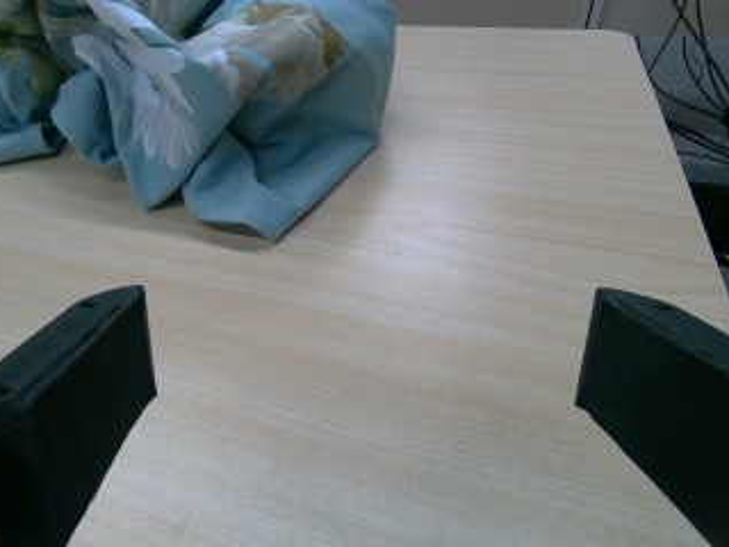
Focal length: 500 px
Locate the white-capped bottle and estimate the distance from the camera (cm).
Not in frame
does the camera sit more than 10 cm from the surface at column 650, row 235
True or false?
True
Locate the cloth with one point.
column 169, row 92
